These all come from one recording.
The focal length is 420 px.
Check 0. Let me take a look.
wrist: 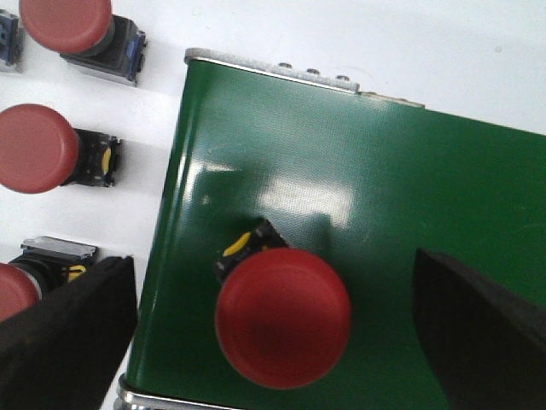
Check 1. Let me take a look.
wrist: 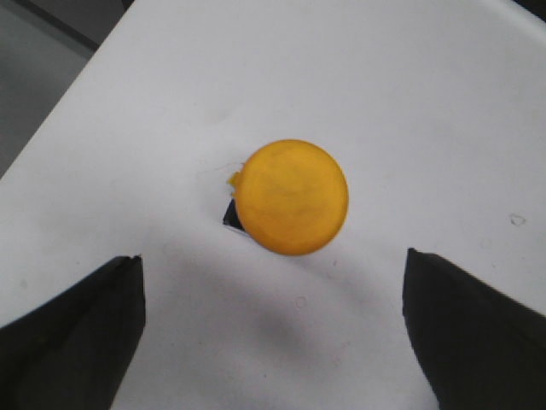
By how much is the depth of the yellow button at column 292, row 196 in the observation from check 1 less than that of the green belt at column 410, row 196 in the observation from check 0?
57 millimetres
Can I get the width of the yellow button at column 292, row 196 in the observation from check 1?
roughly 39 millimetres
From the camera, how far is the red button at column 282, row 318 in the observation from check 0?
roughly 118 millimetres
